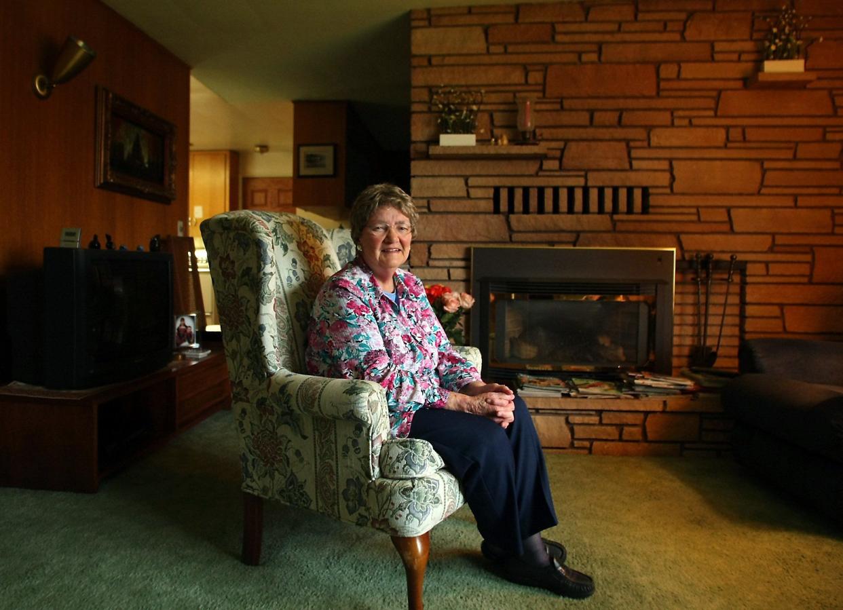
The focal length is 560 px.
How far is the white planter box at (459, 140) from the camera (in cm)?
312.9
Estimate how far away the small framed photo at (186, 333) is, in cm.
317.2
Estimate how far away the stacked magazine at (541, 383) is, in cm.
280.7
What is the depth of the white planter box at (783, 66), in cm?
294.7
